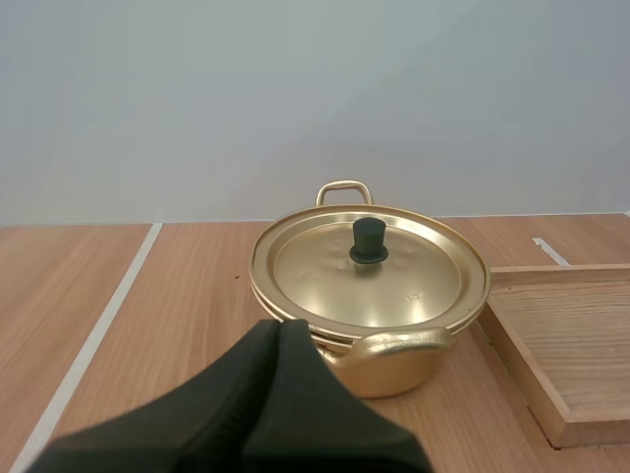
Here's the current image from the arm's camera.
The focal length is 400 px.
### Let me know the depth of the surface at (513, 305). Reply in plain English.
The surface at (513, 305) lies at roughly 341 millimeters from the camera.

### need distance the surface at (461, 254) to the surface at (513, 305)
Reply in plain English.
Measured in 3D, the distance from the surface at (461, 254) to the surface at (513, 305) is 92 millimeters.

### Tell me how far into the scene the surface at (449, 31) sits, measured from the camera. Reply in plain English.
Looking through the camera, the surface at (449, 31) is about 388 millimeters away.

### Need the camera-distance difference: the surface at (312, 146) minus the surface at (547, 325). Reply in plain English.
Relative to the camera, the surface at (312, 146) is deeper than the surface at (547, 325) by 130 millimeters.

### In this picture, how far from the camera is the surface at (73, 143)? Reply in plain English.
Relative to the camera, the surface at (73, 143) sits at a depth of 434 millimeters.

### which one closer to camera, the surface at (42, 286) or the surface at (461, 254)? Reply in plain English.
Of the two, the surface at (42, 286) and the surface at (461, 254), the one nearest the camera is the surface at (461, 254).

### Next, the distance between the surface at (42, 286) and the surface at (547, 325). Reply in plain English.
The vector from the surface at (42, 286) to the surface at (547, 325) has a length of 454 millimeters.

